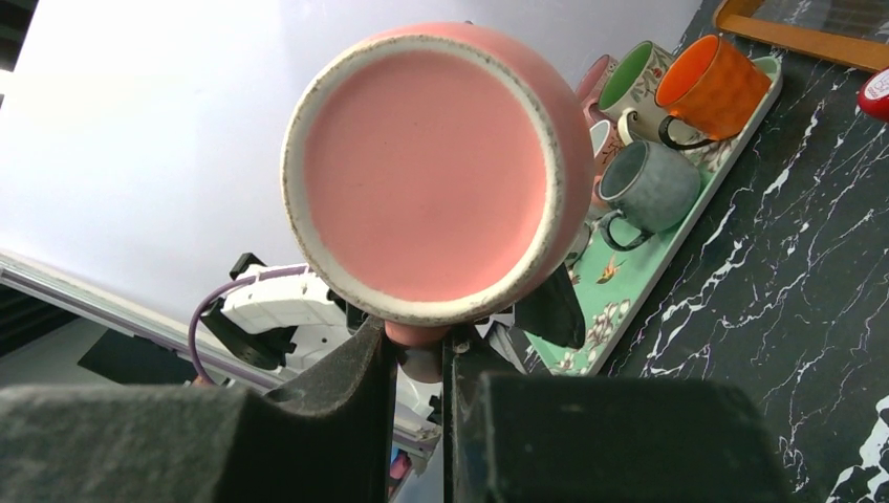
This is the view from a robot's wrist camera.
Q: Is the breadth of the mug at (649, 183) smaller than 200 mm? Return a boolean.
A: True
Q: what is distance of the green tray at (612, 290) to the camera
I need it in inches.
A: 23.1 in
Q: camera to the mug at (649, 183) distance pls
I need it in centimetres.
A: 48.5 cm
